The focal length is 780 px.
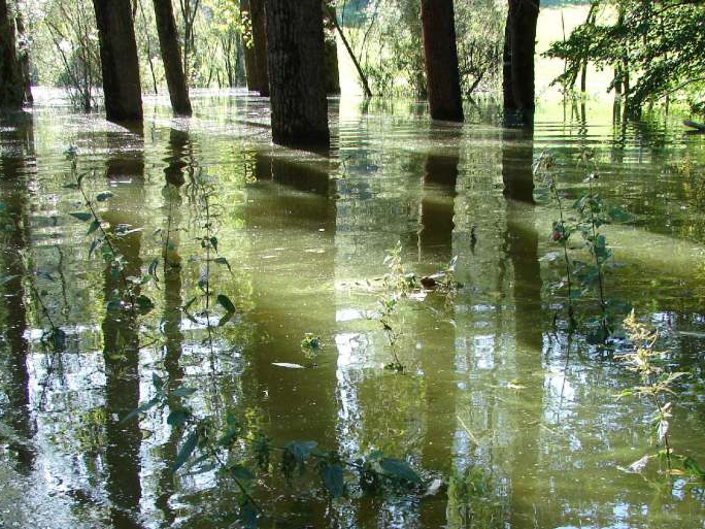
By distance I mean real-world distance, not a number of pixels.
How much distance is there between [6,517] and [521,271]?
3043mm

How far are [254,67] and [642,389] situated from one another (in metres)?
32.5

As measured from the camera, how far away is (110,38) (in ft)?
48.9

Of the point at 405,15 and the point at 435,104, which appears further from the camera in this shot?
the point at 405,15

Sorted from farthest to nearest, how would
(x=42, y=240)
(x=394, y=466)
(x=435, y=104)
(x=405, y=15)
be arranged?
(x=405, y=15)
(x=435, y=104)
(x=42, y=240)
(x=394, y=466)

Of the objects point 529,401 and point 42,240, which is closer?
point 529,401

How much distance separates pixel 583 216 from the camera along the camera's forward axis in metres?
3.84

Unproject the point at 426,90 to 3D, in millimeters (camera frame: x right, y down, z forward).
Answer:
(2606, -6163, 27775)

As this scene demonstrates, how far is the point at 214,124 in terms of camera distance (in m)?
15.0

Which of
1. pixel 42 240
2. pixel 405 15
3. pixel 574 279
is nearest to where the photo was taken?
pixel 574 279

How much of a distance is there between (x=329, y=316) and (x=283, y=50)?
6.81 metres

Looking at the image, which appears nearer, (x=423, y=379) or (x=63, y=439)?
(x=63, y=439)

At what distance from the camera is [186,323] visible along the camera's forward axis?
3622 mm

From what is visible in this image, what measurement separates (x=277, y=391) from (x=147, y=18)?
4413 cm

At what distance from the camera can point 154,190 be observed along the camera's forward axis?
7.34 meters

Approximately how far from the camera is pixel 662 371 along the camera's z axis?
2984 millimetres

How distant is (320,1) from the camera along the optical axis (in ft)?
32.2

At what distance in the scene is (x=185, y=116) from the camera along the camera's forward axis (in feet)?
57.3

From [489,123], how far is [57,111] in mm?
10846

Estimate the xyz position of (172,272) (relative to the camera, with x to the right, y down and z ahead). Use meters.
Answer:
(-1.03, 0.05, 4.45)

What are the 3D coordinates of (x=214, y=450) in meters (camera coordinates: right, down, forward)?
(-0.40, 0.53, 2.25)

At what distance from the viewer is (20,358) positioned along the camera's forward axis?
3.21m

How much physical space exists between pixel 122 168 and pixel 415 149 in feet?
12.5
